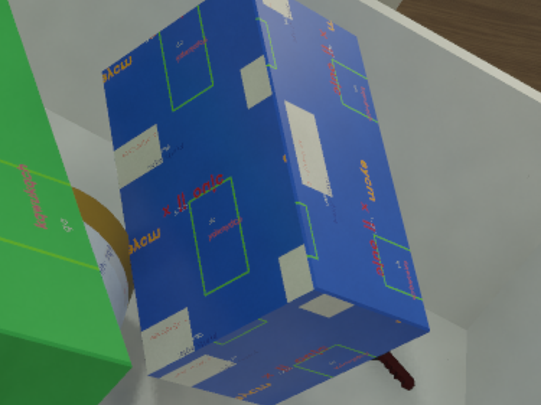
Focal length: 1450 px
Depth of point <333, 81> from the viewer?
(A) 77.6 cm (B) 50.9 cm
(B) 50.9 cm
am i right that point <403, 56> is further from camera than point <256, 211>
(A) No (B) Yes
(B) Yes
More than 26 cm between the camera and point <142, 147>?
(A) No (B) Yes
(B) Yes
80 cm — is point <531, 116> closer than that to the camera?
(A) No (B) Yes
(B) Yes
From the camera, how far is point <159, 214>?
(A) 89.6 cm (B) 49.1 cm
(B) 49.1 cm
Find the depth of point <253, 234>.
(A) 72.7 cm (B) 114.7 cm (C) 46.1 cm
(C) 46.1 cm
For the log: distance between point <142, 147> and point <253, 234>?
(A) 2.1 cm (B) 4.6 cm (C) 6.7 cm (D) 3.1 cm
(C) 6.7 cm
